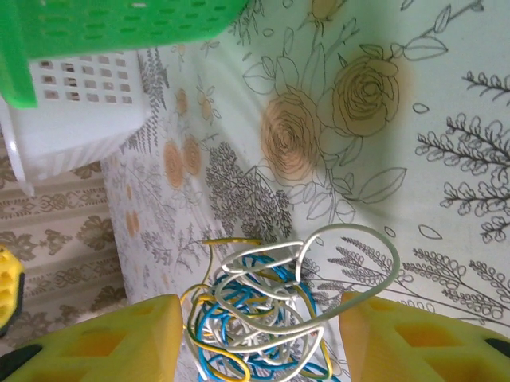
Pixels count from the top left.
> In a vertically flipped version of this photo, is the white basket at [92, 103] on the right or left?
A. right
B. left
B.
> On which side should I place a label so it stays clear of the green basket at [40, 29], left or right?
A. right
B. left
A.
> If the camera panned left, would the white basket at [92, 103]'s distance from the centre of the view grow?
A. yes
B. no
B.
